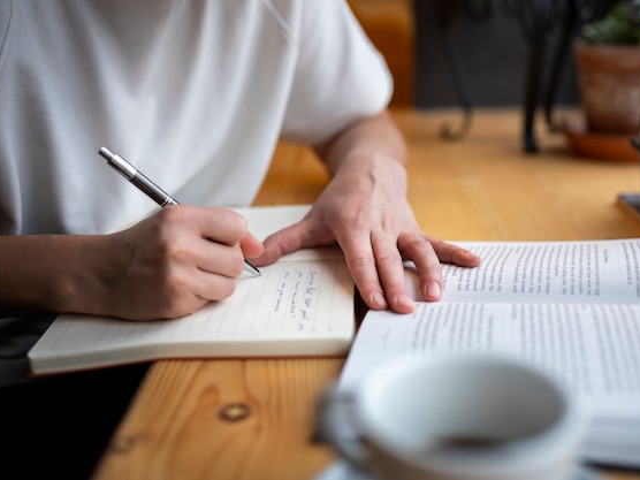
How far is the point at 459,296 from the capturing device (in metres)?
0.62

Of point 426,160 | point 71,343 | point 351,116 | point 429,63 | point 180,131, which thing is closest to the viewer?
point 71,343

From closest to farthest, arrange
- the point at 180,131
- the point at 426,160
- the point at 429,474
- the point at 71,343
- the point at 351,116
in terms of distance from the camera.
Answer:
the point at 429,474, the point at 71,343, the point at 180,131, the point at 351,116, the point at 426,160

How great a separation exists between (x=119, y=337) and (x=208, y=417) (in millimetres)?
126

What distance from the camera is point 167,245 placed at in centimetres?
59

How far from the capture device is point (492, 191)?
1063 mm

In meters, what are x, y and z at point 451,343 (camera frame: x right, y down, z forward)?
(0.09, 0.07, 0.52)

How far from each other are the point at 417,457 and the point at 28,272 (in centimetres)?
43

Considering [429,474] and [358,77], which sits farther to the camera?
[358,77]

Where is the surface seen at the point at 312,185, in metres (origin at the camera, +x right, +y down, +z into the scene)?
(-0.01, -0.08, 1.11)

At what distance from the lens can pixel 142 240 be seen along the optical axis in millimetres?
606

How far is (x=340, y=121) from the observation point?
1.04 m

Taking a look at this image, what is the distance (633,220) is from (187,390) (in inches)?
23.9

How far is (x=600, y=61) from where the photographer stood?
3.98ft

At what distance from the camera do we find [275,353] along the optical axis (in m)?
0.56

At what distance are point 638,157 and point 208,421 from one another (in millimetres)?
943

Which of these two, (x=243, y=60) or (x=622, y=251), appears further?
(x=243, y=60)

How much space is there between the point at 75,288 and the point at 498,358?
1.24 ft

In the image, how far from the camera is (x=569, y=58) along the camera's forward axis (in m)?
1.68

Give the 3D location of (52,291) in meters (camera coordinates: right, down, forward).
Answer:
(-0.21, 0.04, 0.62)

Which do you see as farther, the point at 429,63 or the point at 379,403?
the point at 429,63

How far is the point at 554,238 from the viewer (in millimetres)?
838

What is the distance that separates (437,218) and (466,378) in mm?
581
